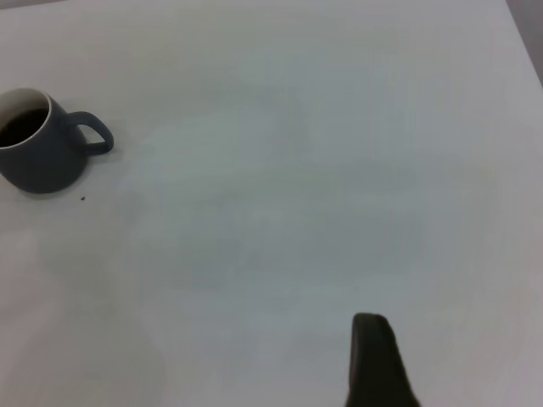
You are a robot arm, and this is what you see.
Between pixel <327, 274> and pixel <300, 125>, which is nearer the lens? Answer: pixel <327, 274>
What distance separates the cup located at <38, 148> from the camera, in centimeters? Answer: 50.7
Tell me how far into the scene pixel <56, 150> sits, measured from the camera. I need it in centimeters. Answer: 52.5
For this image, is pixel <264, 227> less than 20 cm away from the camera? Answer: no
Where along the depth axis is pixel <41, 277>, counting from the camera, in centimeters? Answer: 51.4
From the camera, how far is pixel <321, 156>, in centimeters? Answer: 56.1
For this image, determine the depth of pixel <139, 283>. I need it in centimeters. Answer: 50.4
